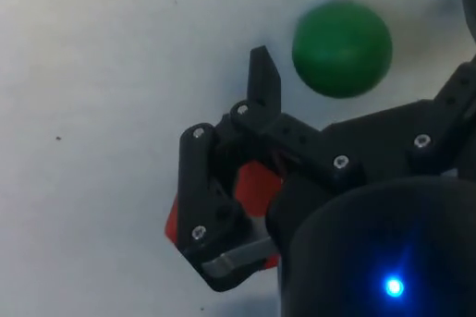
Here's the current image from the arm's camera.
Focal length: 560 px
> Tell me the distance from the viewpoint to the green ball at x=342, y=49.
The green ball at x=342, y=49 sits about 227 mm away.
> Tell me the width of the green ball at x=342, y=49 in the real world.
The green ball at x=342, y=49: about 42 mm.
